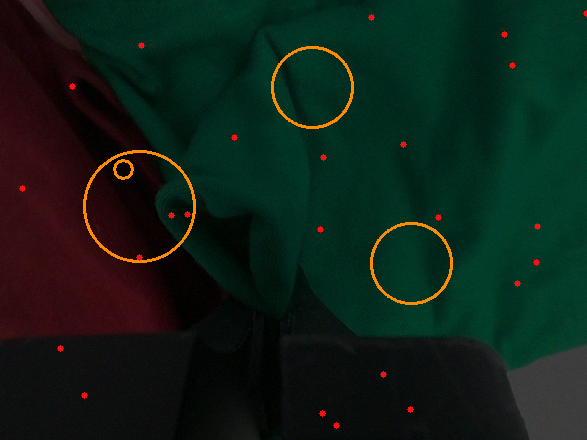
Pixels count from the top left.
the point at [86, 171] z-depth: 105mm
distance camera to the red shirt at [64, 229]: 105mm
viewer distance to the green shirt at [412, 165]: 140mm
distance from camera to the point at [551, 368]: 206mm
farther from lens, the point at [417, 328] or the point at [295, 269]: The point at [417, 328]
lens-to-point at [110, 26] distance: 104mm
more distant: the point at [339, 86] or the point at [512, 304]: The point at [512, 304]
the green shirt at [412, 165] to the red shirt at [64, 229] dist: 122mm
